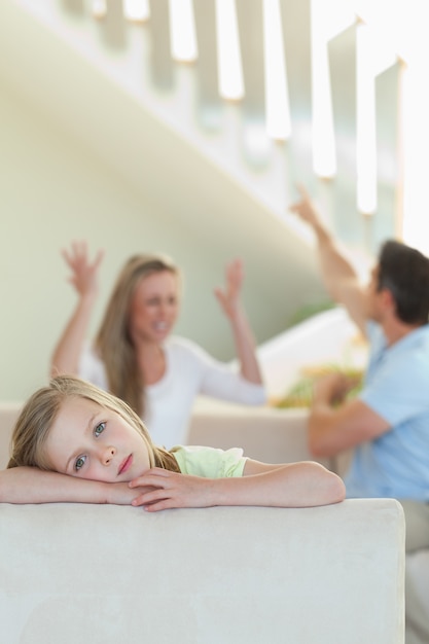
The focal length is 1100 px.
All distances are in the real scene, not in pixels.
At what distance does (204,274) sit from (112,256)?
2.68 feet

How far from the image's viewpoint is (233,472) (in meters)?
1.96

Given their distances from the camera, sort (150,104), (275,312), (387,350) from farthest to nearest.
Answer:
(275,312) > (150,104) > (387,350)

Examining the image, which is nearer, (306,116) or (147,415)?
(147,415)

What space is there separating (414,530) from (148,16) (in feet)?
10.8

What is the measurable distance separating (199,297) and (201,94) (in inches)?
85.1

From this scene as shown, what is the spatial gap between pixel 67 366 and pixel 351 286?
3.18 feet

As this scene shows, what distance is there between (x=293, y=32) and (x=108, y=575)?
4.04 m

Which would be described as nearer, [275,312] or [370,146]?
[370,146]

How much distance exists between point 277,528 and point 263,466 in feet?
0.79

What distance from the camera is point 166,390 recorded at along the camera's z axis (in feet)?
10.6

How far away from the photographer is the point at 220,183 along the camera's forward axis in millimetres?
5723

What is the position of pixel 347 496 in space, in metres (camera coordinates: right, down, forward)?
(0.36, 0.47, 2.94)

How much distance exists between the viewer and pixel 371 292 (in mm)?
3092

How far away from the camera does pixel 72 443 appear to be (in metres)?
1.86

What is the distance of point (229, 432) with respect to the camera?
3.35 m

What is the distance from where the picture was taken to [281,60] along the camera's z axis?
5.46 meters

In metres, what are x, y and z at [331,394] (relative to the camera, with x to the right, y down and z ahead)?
(0.34, 0.21, 3.23)

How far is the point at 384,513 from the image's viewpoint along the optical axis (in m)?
1.70

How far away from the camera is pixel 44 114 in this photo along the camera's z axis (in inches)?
242

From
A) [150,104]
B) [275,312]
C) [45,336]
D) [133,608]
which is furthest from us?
[275,312]

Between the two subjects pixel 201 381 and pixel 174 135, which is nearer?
pixel 201 381

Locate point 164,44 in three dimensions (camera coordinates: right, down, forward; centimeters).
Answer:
(-24, -132, 523)
